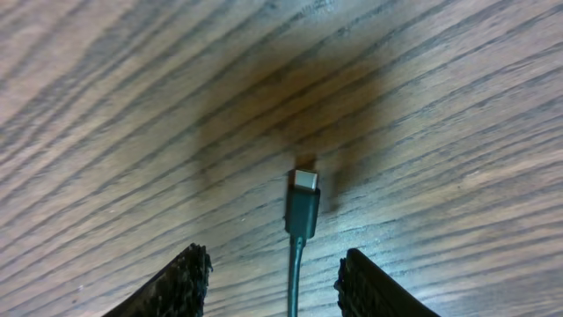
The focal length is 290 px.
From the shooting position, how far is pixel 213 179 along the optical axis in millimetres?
114

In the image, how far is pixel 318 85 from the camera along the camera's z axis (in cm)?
9.9

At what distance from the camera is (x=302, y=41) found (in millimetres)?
95

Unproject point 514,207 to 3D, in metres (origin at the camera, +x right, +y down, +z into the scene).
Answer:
(0.090, 0.019, 0.107)

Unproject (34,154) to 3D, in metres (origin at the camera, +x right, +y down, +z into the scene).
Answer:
(-0.101, -0.001, 0.117)

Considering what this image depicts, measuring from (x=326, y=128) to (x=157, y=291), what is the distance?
7.2 cm

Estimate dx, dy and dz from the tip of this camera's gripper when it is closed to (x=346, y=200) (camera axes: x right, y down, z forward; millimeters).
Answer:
(27, -18, 17)

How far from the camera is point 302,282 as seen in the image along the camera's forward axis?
12.7cm

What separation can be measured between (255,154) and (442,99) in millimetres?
68

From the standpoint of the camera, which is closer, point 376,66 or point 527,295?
point 376,66

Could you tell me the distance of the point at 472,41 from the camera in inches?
3.56

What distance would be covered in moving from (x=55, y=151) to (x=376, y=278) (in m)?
0.13

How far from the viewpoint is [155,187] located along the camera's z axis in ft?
0.39

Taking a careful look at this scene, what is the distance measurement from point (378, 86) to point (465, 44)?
2.9 cm

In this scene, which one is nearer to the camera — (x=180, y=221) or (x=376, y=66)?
(x=376, y=66)

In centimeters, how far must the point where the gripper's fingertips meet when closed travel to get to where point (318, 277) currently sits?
4.0

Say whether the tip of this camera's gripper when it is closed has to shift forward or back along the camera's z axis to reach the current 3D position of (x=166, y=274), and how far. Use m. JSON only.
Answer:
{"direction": "back", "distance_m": 0.023}

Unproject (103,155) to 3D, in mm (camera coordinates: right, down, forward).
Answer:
(-71, -1, 115)

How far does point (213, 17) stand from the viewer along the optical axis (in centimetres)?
9.5

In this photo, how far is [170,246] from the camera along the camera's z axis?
4.99 inches

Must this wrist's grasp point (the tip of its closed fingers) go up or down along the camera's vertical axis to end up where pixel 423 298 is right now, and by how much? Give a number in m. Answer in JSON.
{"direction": "down", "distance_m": 0.027}

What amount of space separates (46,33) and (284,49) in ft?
0.28

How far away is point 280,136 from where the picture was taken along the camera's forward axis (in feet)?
0.35

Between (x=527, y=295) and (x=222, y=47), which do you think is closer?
(x=222, y=47)

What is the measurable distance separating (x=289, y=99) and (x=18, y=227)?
138 millimetres
